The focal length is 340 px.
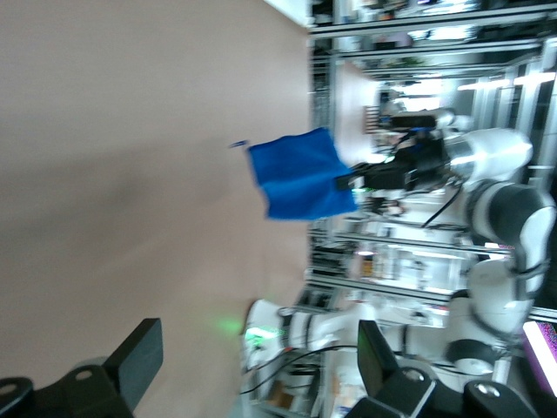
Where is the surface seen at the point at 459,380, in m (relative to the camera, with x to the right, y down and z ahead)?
(0.364, 0.342, 0.684)

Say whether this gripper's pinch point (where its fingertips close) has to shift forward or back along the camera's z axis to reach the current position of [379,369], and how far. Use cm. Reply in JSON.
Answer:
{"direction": "back", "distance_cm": 4.9}

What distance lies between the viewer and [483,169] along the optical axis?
54.0 centimetres

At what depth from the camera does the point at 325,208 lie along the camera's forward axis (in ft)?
1.650

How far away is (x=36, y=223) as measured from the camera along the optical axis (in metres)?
0.429

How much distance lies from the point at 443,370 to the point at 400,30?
1.180m

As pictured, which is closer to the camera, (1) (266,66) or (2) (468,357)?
(2) (468,357)

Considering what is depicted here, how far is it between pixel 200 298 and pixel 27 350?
397 millimetres

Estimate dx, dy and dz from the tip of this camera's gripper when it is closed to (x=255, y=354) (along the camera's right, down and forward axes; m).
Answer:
(-0.075, 0.407, 0.946)

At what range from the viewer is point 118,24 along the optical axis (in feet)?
1.709

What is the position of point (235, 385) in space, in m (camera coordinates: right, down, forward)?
(-0.139, 0.525, 1.020)

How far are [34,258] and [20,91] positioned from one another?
0.677 ft

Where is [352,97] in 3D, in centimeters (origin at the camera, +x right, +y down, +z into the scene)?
(51.8, -82.8, 242.8)

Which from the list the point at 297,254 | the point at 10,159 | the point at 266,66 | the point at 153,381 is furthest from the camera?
the point at 297,254

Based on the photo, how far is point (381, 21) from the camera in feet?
4.198

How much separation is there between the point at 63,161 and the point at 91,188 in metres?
0.057

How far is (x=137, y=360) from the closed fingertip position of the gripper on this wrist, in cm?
5.9

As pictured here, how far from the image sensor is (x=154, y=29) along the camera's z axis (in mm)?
593

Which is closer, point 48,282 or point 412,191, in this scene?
point 48,282

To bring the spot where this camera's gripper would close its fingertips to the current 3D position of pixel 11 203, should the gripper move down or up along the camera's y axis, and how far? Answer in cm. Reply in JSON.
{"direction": "up", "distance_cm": 7.3}

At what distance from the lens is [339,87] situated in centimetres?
202.7

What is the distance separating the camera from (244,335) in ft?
3.459

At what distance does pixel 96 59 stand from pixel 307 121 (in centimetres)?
110.4

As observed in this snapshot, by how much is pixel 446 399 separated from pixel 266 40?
110.3 centimetres

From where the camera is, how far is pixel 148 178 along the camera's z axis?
0.610 m

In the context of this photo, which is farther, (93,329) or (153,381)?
(153,381)

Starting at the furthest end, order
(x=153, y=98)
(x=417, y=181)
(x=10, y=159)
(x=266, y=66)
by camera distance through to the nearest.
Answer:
1. (x=266, y=66)
2. (x=153, y=98)
3. (x=417, y=181)
4. (x=10, y=159)
